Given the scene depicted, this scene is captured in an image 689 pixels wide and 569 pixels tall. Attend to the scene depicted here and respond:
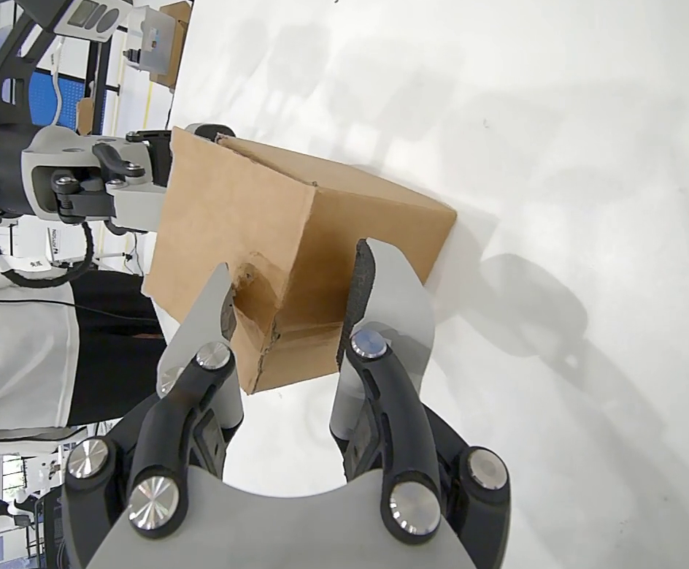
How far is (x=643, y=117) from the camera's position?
10.9 cm

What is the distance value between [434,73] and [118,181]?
0.520ft

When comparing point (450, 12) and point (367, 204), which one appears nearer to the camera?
point (367, 204)

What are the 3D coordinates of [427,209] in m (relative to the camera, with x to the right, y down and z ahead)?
(0.031, -0.030, 0.141)

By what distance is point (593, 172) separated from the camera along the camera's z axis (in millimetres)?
120

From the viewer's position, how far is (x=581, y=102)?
0.120 m

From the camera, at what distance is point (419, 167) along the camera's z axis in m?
0.168

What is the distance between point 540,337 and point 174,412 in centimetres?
12.4

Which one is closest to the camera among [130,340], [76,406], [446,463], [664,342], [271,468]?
[446,463]

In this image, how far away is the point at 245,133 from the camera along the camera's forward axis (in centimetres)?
28.7

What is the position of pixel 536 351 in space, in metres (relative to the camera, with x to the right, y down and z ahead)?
(0.069, 0.024, 0.136)

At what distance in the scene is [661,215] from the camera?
0.108 meters

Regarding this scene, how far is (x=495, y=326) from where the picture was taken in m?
0.147

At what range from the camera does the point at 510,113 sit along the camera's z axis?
13.7cm

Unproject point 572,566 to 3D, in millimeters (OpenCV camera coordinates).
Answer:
(79, 98, 128)

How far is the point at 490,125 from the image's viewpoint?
0.469ft

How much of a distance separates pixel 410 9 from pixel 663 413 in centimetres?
19.4

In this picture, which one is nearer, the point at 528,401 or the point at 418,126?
the point at 528,401

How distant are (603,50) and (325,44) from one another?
0.159 m

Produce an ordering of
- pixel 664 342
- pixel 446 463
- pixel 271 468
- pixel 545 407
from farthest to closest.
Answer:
pixel 271 468
pixel 545 407
pixel 664 342
pixel 446 463

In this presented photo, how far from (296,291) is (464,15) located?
142 millimetres

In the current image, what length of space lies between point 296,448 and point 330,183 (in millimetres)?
200

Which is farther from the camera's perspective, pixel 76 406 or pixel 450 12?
pixel 76 406
